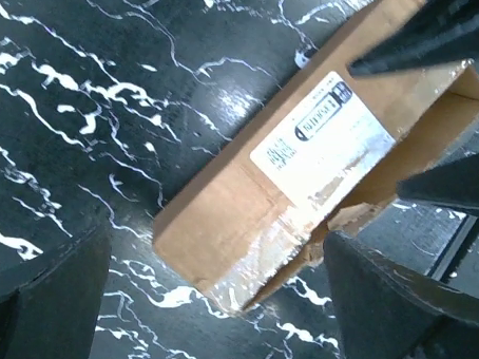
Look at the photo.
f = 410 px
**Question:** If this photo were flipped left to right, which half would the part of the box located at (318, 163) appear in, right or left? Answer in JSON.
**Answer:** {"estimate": "left"}

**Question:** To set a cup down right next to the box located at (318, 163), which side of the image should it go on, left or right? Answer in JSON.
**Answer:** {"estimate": "right"}

